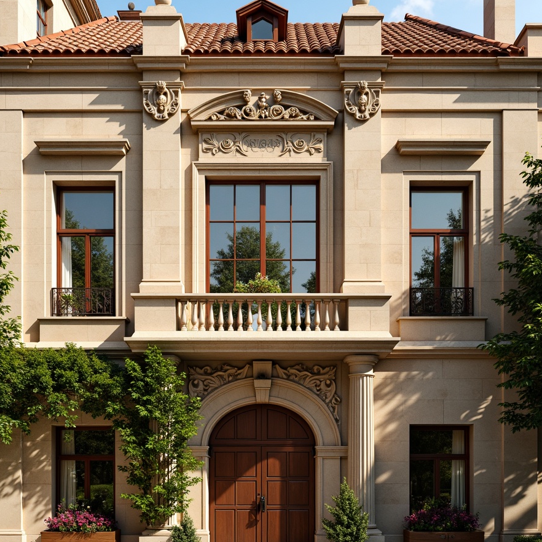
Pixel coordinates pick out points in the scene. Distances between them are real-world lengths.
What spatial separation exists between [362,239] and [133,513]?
27.6ft

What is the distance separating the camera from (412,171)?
17139 mm

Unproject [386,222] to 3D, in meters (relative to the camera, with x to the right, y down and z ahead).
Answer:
(2.84, -1.18, 17.04)

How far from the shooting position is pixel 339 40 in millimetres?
17707

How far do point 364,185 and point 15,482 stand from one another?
1085cm

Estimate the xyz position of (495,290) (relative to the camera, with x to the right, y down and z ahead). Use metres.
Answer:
(5.45, 0.49, 16.88)

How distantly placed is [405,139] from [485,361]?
569 centimetres

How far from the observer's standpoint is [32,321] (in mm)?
16715

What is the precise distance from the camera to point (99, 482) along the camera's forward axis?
1644 cm

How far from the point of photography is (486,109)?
17.3 meters

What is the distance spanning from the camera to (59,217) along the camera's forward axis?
17.4m

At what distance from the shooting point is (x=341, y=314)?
639 inches

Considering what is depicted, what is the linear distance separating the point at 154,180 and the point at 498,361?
9150mm

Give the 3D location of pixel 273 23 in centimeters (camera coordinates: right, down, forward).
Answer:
(8, -698, 1960)

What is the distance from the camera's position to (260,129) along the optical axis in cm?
1710

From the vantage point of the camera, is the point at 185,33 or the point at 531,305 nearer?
the point at 531,305

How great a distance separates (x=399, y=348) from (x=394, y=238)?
8.85 feet

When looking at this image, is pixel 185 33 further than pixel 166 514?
Yes

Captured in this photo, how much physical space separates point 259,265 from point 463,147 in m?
5.77

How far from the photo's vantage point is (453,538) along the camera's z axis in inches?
615
